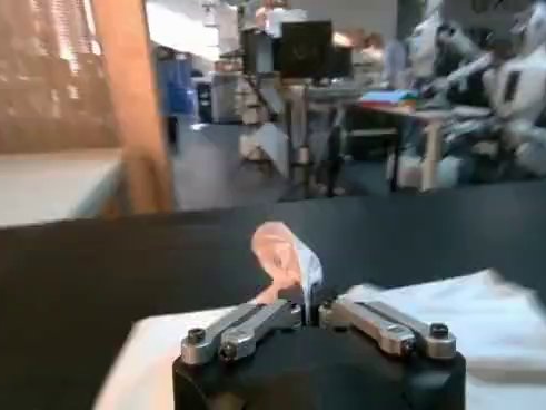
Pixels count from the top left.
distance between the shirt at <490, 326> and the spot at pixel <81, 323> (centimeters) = 39.5
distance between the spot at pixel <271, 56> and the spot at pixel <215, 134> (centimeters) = 279.2
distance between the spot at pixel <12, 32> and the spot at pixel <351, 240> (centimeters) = 125.2
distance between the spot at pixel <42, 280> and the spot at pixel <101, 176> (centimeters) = 46.2
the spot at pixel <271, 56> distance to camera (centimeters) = 311.5
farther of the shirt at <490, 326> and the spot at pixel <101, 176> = spot at pixel <101, 176>
